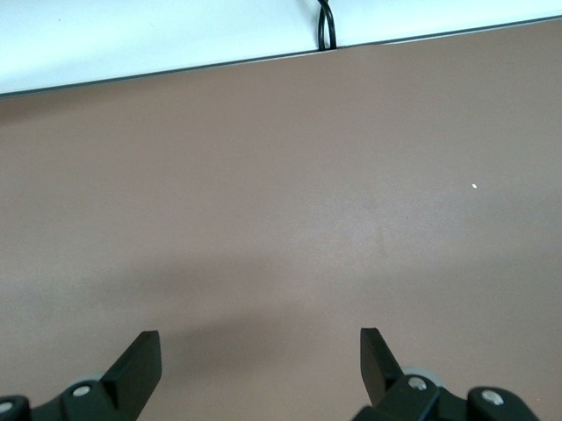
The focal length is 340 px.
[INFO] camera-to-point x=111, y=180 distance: 0.324 metres
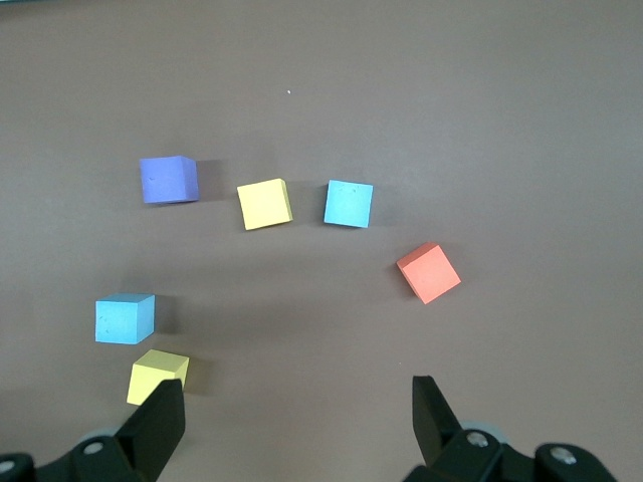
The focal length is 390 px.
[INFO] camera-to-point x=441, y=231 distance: 0.594 metres
